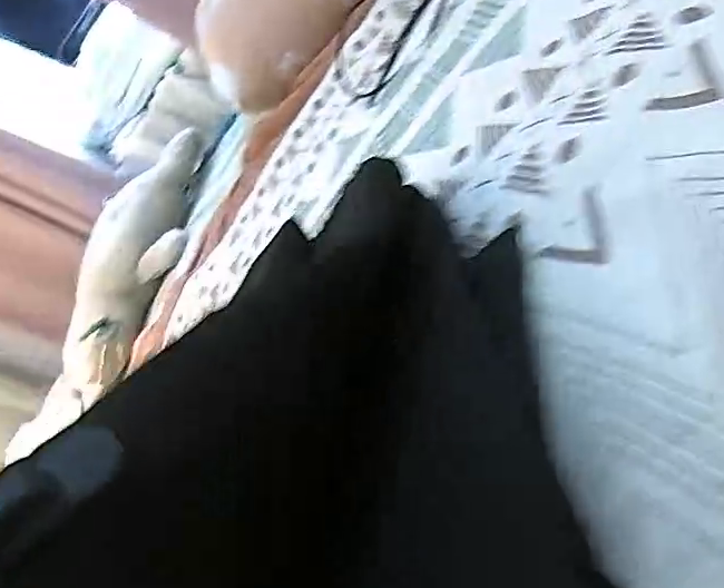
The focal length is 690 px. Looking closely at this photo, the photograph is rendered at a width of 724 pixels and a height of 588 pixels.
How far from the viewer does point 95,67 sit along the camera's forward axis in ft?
6.18

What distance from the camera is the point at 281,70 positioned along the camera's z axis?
3.652ft

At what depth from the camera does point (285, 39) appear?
108.9 cm

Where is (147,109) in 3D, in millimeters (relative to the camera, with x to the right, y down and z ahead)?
(-532, -483, 1711)

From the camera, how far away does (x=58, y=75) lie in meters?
1.96

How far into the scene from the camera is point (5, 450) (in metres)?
1.77

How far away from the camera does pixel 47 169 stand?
5.447 ft

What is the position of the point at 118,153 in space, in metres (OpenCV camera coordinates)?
(-0.630, -0.393, 1.788)

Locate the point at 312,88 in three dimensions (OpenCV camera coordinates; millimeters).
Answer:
(-72, -293, 984)

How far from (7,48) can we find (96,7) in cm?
28.7

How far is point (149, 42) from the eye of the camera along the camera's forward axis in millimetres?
1754

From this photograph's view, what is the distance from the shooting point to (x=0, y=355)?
6.043ft

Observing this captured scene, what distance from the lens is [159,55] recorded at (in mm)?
1735
